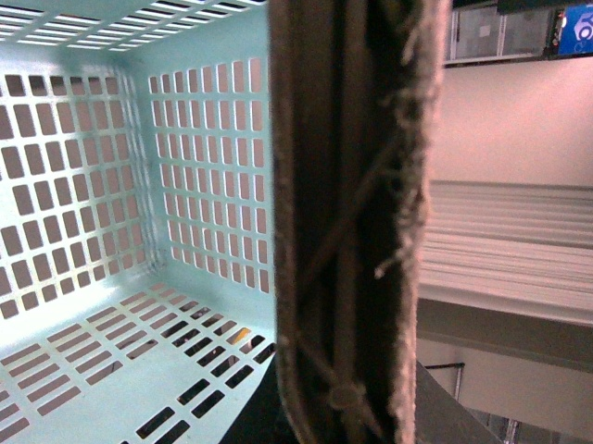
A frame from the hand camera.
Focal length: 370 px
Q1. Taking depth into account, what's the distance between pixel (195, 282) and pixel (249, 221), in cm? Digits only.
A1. 9.8

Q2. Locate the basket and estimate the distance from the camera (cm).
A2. (112, 371), 26.5 cm

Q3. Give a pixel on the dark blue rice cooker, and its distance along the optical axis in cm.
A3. no dark blue rice cooker in this image

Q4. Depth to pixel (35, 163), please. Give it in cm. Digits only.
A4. 26.6

